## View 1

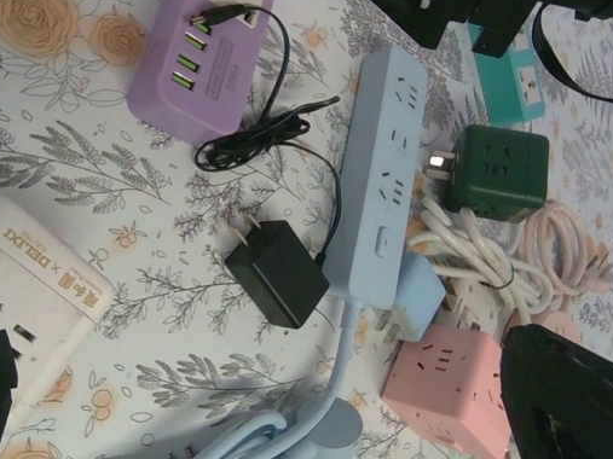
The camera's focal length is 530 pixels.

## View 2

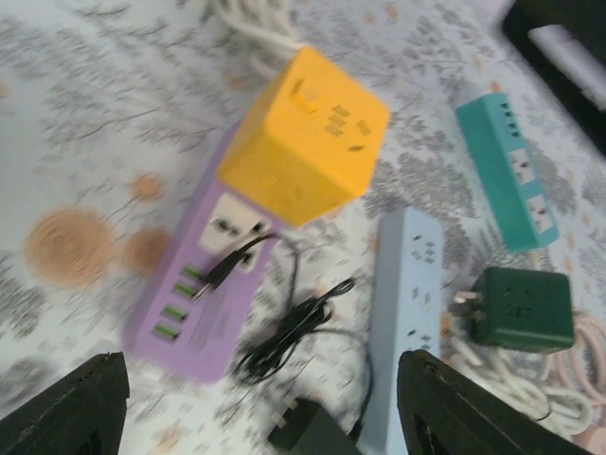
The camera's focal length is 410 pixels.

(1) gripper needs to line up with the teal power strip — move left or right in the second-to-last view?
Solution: Right
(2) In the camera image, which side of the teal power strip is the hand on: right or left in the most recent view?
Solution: Left
